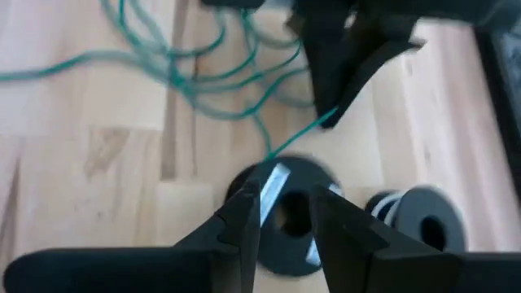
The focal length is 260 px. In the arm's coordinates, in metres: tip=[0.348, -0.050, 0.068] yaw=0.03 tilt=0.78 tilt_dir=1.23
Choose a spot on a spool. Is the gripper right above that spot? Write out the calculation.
Spool: pixel (415, 211)
Where the gripper would land: (241, 211)
Error right in the picture: about 0.116 m
Error up in the picture: about 0.002 m
Picture right, in the arm's axes = (cos(yaw), sin(yaw)) = (cos(0.03), sin(0.03)) = (1.000, 0.030)
Picture up, in the arm's axes = (-sin(yaw), cos(yaw)) = (-0.030, 1.000)
Move = error right * picture right + error up * picture up = 0.116 * (1.000, 0.030) + 0.002 * (-0.030, 1.000) = (0.116, 0.005) m
Target = tip + move = (0.348, -0.050) + (0.116, 0.005) = (0.464, -0.045) m
Distance to move = sqrt(0.116^2 + 0.005^2) = 0.116 m
Lined up (within 0.02 m)? 0.116 >= 0.02, so no
